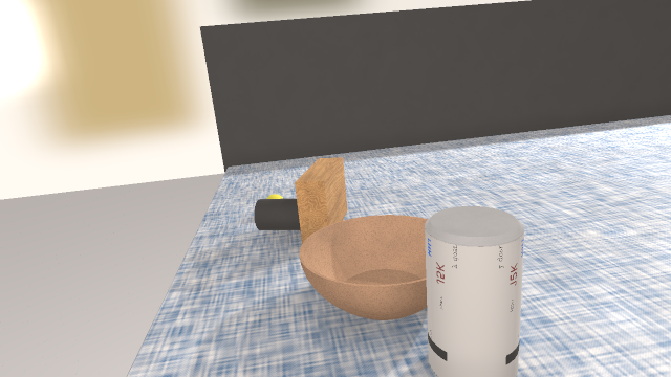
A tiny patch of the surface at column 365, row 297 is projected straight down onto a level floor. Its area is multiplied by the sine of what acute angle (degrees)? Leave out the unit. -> 15
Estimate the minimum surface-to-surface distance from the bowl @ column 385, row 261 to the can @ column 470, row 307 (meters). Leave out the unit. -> 0.009
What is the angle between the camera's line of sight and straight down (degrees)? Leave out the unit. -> 73
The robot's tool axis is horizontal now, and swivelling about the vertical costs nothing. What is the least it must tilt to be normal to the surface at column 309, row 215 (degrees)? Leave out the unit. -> 0
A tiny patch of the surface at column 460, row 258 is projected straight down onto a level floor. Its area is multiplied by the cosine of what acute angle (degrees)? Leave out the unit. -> 90
